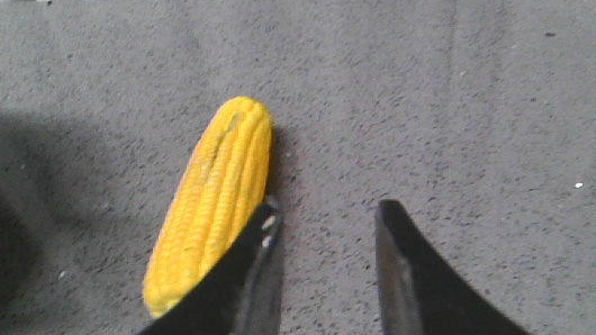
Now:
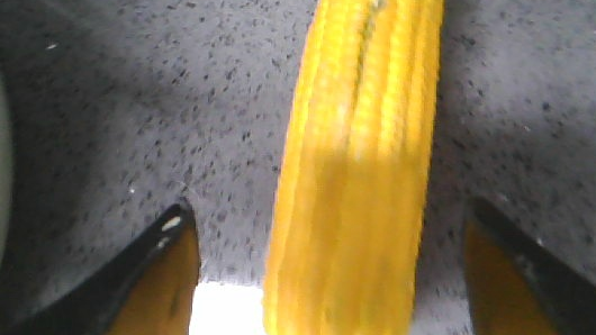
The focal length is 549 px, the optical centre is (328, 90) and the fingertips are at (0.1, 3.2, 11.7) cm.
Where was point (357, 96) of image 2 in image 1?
[213, 162]
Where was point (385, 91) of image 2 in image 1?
[229, 161]
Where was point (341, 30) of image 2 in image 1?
[207, 142]
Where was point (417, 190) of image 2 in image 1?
[247, 203]
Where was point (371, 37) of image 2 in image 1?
[223, 141]
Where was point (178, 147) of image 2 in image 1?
[99, 248]
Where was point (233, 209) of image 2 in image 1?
[132, 279]
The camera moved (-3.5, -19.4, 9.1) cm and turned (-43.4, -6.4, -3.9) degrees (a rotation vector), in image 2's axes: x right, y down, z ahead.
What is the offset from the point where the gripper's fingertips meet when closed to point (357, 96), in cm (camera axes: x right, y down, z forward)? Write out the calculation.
Same point in image 1: (213, 162)
Lens distortion: small
Corrected for the turn = (213, 162) rotated by (43.4, 6.4, 3.9) degrees = (272, -313)
Shift in y = -313 - 96 = -409 px
Pixels from centre = -313 - 90 = -403 px
Depth = (focal length · move down - pixels from centre · move ahead) / shift = (549 · (-19.4) - (-403) · 9.1) / (-409) = (-10650.6 - (-3667.3)) / (-409) = -6983.3 / (-409) = 17.1 cm
Right of the camera = (x - centre x) · depth / focal length = (357 - 328) · 17.1 / 549 = 0.9 cm
Down from the camera = (y - centre y) · depth / focal length = (96 - 90) · 17.1 / 549 = 0.2 cm
From the fingertips = (right, down, depth) - fingertips = (0.9, 0.2, 17.1) - (0.1, 3.2, 11.7) = (0.8, -3.0, 5.4) cm
Between the fingers? no
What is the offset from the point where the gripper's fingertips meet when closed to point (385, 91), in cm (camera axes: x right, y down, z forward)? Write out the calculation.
Same point in image 1: (229, 161)
Lens distortion: small
Corrected for the turn = (229, 161) rotated by (43.4, 6.4, 3.9) degrees = (291, -314)
Shift in y = -314 - 91 = -405 px
Pixels from centre = -314 - 90 = -404 px
Depth = (focal length · move down - pixels from centre · move ahead) / shift = (549 · (-19.4) - (-404) · 9.1) / (-405) = (-10650.6 - (-3676.4)) / (-405) = -6974.2 / (-405) = 17.2 cm
Right of the camera = (x - centre x) · depth / focal length = (385 - 328) · 17.2 / 549 = 1.8 cm
Down from the camera = (y - centre y) · depth / focal length = (91 - 90) · 17.2 / 549 = 0.0 cm
From the fingertips = (right, down, depth) - fingertips = (1.8, 0.0, 17.2) - (0.1, 3.2, 11.7) = (1.7, -3.2, 5.5) cm
Between the fingers? no
